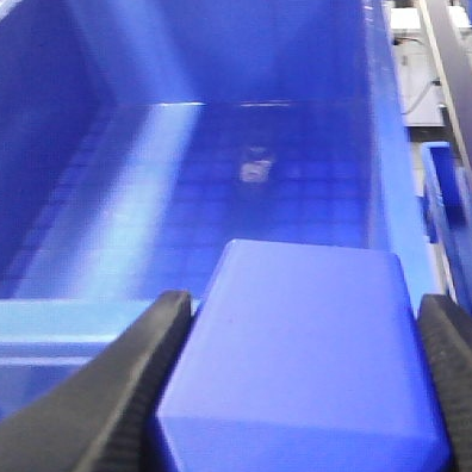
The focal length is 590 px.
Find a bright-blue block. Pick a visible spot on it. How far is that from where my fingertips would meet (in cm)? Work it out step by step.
Where the fingertips would meet: at (307, 336), depth ≈ 12.0 cm
Bright-blue block: at (298, 392), depth ≈ 8.6 cm
Ahead = object depth - fingertip depth = 8.6 - 12.0 = -3.4 cm
Right of the fingertips ≈ -0.1 cm
Down from the fingertips ≈ 0.0 cm
Total distance = √(ahead² + right² + down²) = √((-3.4)² + (-0.1)² + 0.0²) = 3.4 cm
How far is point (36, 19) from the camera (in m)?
0.591
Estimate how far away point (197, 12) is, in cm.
65.2
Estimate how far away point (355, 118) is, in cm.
67.5
